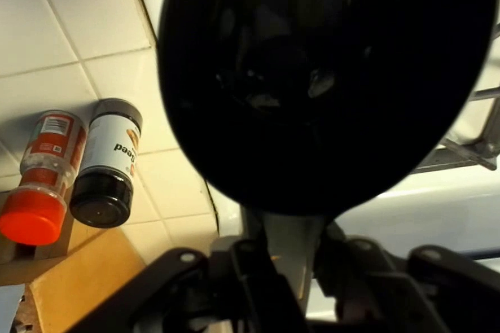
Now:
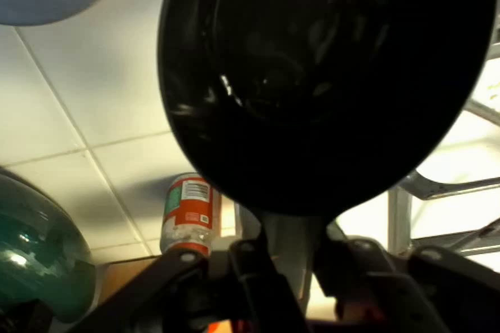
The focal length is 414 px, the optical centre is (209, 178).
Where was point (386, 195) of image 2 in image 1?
hidden
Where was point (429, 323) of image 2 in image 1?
on the gripper
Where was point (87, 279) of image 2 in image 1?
out of view
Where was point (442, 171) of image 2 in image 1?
hidden
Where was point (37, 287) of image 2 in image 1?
out of view
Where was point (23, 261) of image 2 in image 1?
out of view
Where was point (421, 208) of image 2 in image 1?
hidden
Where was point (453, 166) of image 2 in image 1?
hidden
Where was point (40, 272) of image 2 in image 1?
out of view
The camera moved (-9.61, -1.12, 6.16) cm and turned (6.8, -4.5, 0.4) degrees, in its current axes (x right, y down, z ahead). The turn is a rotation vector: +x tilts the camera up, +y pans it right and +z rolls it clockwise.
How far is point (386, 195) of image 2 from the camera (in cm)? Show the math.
Same point in image 1: hidden, so can't triangulate
Depth by eye ≈ 35.5 cm
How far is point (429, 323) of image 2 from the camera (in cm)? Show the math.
Same point in image 1: it moves with the camera, so can't triangulate
Depth by eye ≈ 8.7 cm
